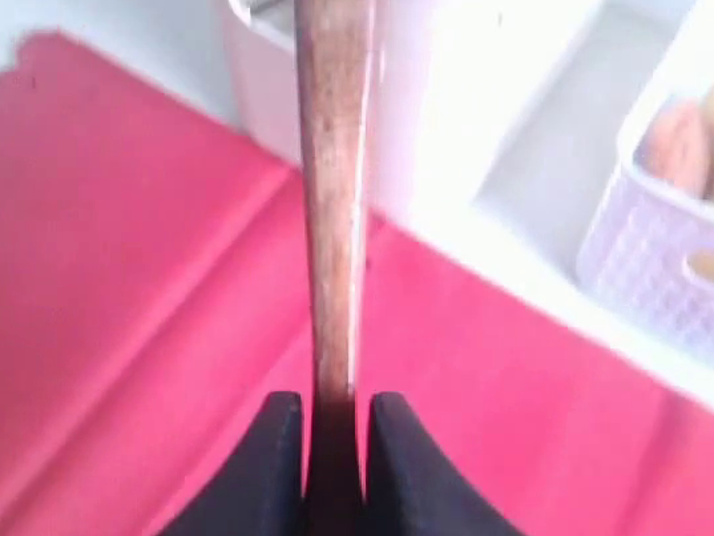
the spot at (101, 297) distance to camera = 31.6 cm
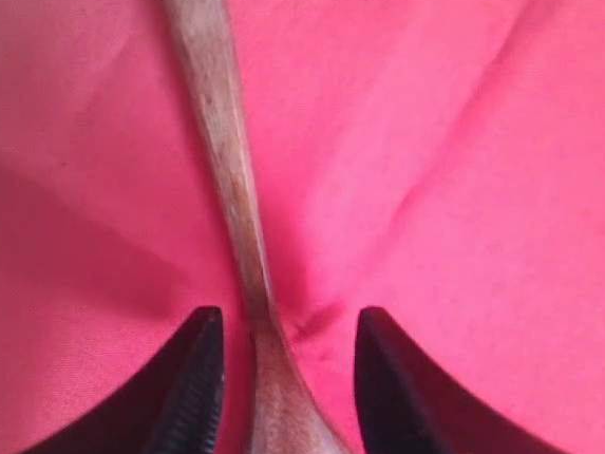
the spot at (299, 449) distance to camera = 13.7 cm
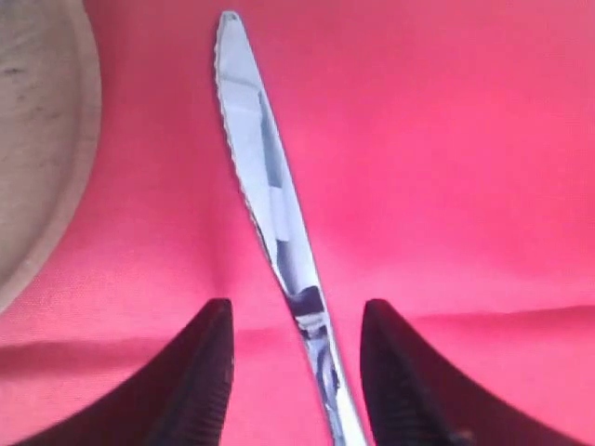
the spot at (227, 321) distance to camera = 10.4 cm
